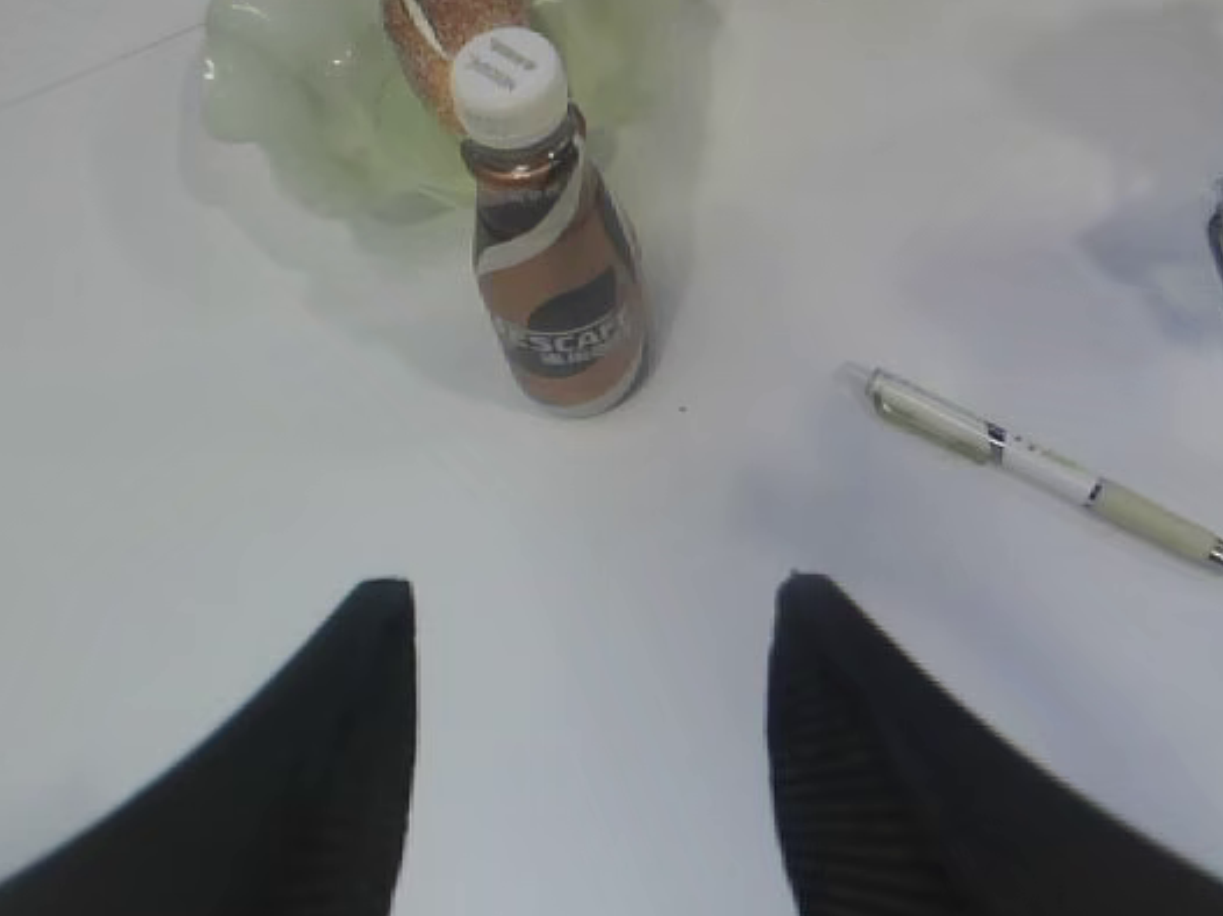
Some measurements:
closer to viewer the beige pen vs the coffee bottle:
the coffee bottle
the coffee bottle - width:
1.8 in
